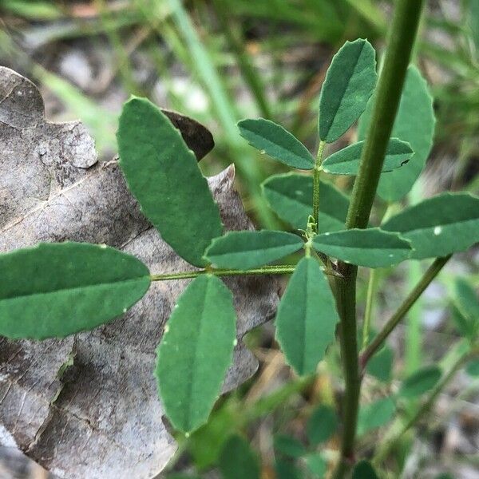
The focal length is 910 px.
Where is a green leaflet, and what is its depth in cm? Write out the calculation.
Pixel: (166, 180)
Endpoints: (128, 102), (204, 265)
Size in pixels = √((204 − 128)² + (265 − 102)²) = 180 px
True size ≈ 2.4 cm
Distance from the camera = focal length × true size / size in pixels = 910 × 2.4 / 180 = 12.1 cm
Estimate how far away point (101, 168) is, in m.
0.14
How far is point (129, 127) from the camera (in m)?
0.12
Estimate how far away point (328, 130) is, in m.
0.13
